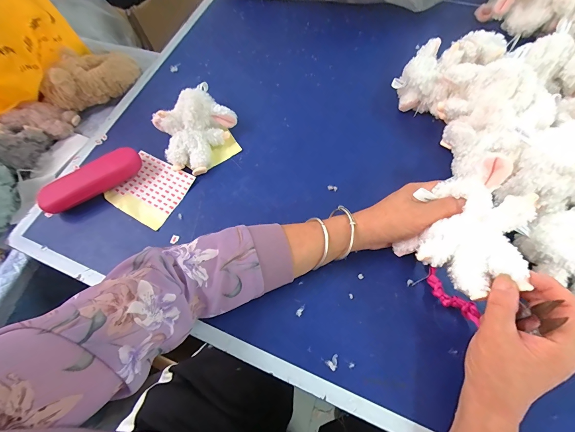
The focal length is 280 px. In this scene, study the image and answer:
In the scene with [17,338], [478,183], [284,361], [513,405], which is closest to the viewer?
[17,338]

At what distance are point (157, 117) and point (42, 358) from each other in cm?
35.4

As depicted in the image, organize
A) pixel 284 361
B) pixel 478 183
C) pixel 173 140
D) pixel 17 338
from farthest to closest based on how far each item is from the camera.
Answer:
pixel 173 140 > pixel 284 361 > pixel 478 183 > pixel 17 338

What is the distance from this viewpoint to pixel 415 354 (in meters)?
0.328

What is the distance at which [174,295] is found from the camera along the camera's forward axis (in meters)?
0.285

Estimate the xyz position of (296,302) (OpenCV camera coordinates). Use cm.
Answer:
(1.2, 10.9, 35.7)

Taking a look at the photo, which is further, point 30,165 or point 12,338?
point 30,165

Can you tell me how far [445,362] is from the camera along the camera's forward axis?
0.323 metres

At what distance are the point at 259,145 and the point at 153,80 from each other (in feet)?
0.890

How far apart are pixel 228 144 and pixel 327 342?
0.332m

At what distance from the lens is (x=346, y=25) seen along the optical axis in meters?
0.578

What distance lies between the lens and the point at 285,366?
33.1 centimetres

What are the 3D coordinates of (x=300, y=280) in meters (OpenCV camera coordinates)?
(0.017, 0.084, 0.369)

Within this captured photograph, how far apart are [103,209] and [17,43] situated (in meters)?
0.312

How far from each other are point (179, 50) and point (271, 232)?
47.6cm

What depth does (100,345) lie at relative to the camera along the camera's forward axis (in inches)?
8.79

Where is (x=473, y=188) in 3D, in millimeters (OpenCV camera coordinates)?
(200, -30, 304)

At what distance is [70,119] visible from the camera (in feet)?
1.701

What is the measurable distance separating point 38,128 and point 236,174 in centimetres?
36.0

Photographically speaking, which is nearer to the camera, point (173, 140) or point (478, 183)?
point (478, 183)

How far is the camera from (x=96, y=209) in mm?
429

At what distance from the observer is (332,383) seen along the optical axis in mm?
320

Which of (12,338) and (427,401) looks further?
(427,401)
